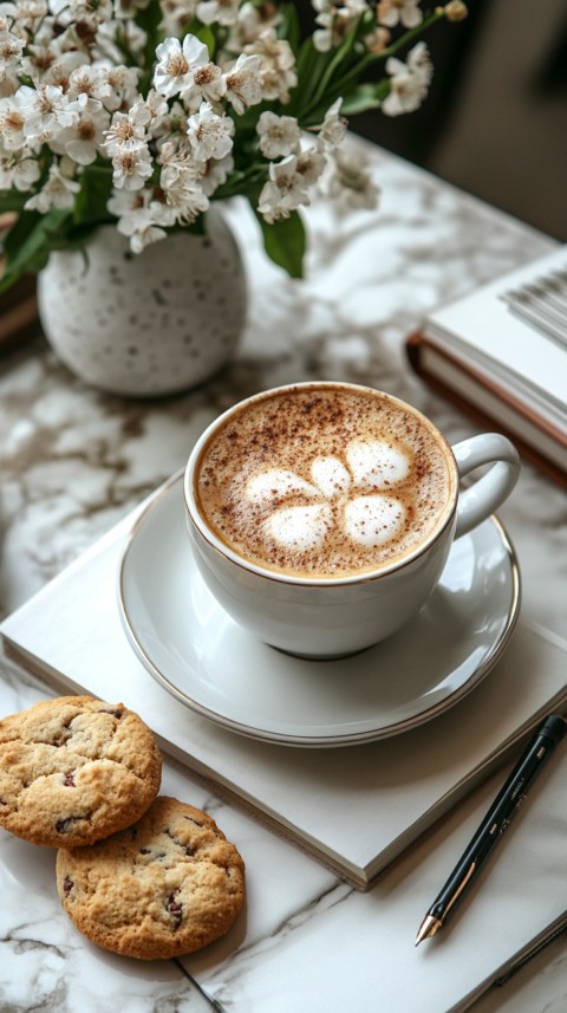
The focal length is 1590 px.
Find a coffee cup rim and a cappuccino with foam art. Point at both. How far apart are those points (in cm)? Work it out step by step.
Coffee cup rim: pixel (294, 576), depth ≈ 58.4 cm
Cappuccino with foam art: pixel (326, 482), depth ≈ 61.4 cm
Offset in the image plane ≈ 3.7 cm
Depth offset = 61.4 − 58.4 = 3.0 cm
Straight-line distance = √(offset in the image plane² + depth offset²) = √(3.7² + 3.0²) = 4.8 cm
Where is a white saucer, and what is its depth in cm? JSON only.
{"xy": [311, 686], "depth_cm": 62.2}
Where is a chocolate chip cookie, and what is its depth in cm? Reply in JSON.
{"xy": [154, 883], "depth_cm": 56.3}
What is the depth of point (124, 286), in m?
0.729
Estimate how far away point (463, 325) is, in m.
0.760
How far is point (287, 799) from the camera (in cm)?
60.1
